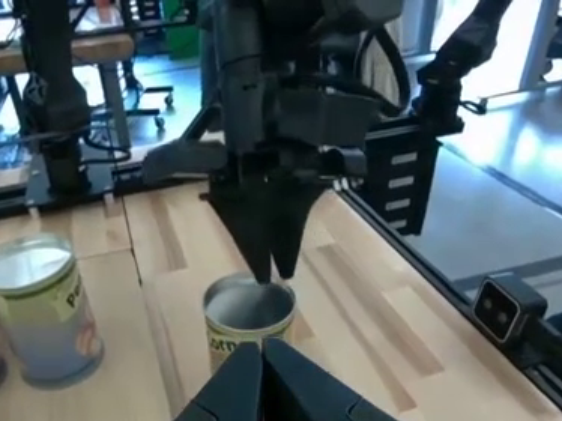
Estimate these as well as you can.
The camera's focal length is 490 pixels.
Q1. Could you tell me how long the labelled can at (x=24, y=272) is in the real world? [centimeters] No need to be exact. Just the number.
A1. 11

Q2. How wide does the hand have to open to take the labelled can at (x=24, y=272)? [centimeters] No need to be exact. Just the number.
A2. 6

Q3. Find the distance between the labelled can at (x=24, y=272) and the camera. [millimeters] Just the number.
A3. 325

